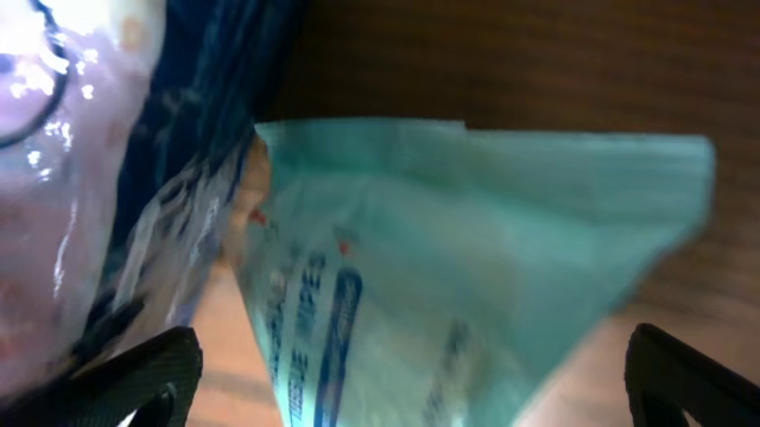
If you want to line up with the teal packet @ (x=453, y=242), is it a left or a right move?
right
